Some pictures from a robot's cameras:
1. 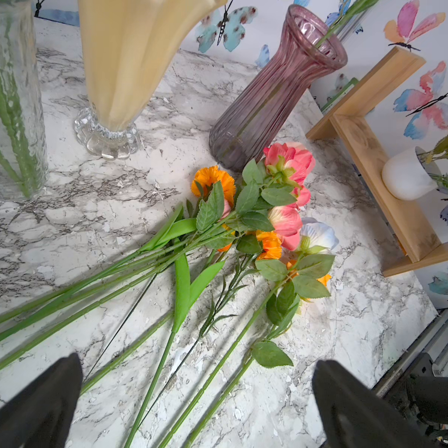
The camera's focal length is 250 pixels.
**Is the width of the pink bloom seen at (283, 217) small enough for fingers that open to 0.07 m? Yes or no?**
Yes.

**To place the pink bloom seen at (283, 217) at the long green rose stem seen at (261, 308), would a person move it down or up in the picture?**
Down.

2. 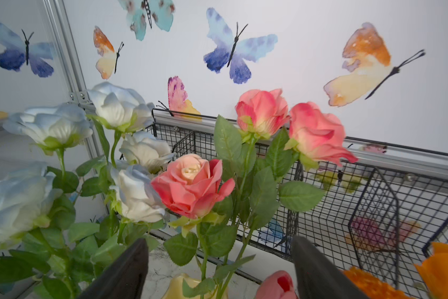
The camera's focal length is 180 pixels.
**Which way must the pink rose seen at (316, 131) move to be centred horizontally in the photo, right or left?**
Left.

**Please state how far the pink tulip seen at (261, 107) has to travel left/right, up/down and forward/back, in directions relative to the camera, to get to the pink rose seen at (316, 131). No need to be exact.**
0.05 m to the right, then 0.03 m down, then 0.03 m back.

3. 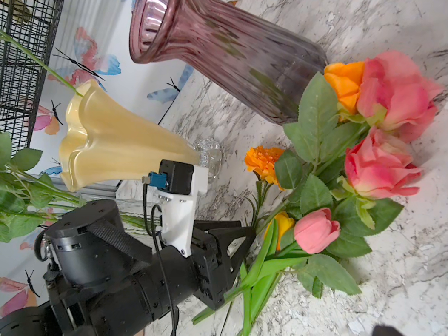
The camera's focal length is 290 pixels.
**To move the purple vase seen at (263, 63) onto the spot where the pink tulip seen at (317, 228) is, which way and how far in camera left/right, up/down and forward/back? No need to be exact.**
0.05 m to the right, then 0.16 m down, then 0.02 m back.

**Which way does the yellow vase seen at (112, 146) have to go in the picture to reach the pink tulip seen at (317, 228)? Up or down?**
Down.

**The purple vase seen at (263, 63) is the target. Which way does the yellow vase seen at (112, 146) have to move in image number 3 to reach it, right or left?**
Right.

